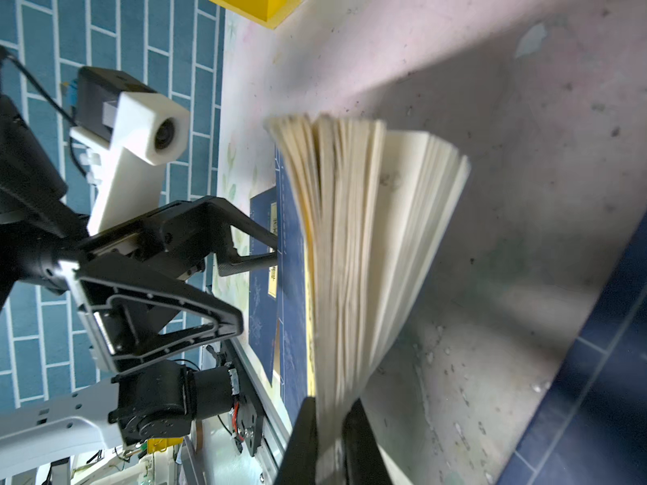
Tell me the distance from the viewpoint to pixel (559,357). 9.9 centimeters from the camera.
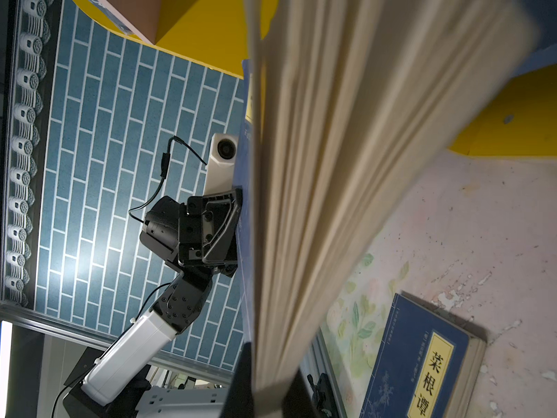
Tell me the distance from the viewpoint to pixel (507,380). 20.2 centimeters from the camera.
